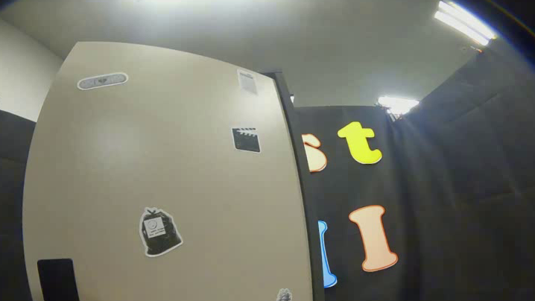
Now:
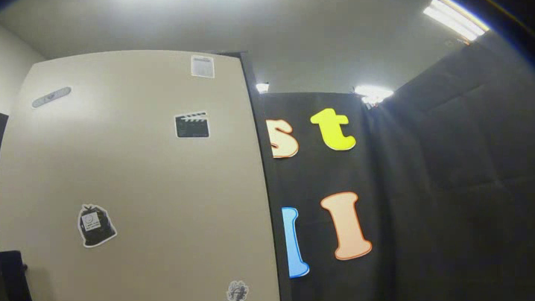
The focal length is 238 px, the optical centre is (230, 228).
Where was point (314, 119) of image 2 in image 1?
[341, 133]
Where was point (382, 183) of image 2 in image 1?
[408, 196]
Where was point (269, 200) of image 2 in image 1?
[305, 213]
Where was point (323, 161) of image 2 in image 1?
[351, 174]
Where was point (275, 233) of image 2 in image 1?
[311, 245]
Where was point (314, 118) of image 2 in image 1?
[341, 132]
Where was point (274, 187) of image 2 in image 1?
[310, 200]
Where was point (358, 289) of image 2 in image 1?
[383, 300]
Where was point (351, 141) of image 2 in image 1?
[377, 154]
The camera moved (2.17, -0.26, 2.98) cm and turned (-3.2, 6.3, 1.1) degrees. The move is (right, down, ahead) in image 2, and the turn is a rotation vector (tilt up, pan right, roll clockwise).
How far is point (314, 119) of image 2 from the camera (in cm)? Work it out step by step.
In image 1: (341, 133)
Lens distortion: too large to triangulate
Estimated depth ≈ 99.5 cm
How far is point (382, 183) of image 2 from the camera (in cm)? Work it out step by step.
In image 1: (408, 196)
Lens distortion: too large to triangulate
Estimated depth ≈ 89.4 cm
